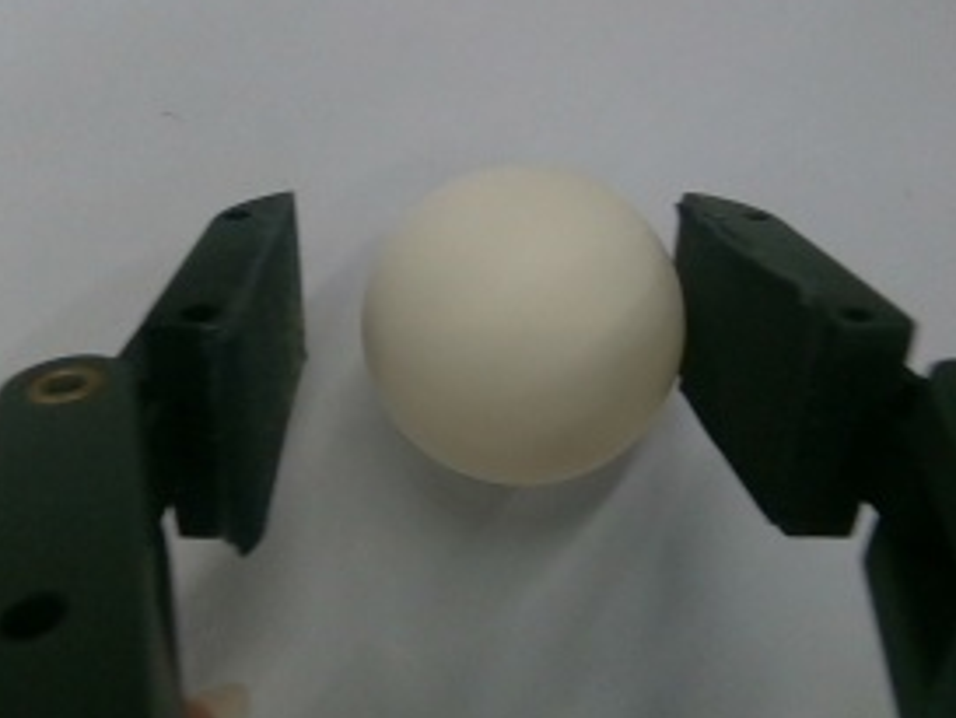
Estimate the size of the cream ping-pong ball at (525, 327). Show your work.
Real size ≈ 3.5 cm
Endpoints: (365, 327), (684, 327)
Size in pixels = 684 - 365 = 319 px
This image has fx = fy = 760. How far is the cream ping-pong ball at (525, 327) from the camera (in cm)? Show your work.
Depth = focal length × real size / size in pixels = 760 × 3.5 / 319 = 8.3 cm
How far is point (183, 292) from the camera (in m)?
0.074
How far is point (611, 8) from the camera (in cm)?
14.3
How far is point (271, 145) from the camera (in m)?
0.124
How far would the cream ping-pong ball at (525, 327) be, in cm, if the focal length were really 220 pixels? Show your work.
Depth = focal length × real size / size in pixels = 220 × 3.5 / 319 = 2.4 cm
